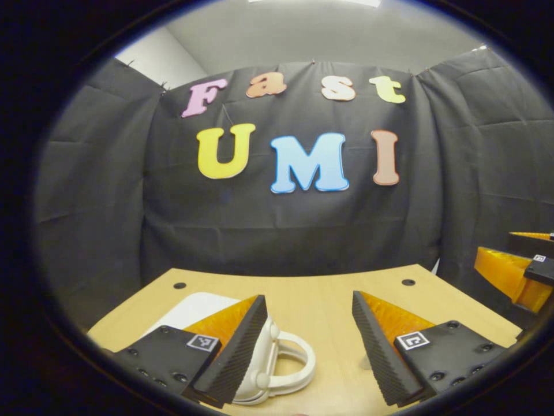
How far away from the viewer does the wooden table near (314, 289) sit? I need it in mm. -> 655 mm.
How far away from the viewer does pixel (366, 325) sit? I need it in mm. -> 84 mm.
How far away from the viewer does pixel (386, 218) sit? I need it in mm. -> 908 mm.
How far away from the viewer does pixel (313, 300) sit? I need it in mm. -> 575 mm.
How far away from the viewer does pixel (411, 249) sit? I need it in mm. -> 872 mm.
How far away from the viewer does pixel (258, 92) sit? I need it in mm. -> 1021 mm.
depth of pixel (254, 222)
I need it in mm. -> 1032 mm.
